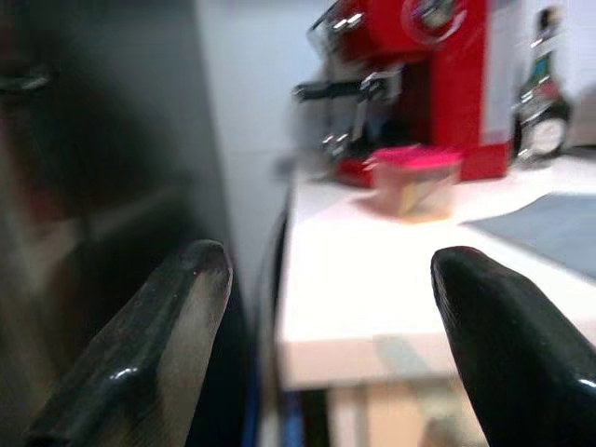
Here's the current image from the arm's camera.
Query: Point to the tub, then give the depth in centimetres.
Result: (412, 177), 37.7 cm
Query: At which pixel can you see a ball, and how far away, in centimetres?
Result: I can't spot any ball.
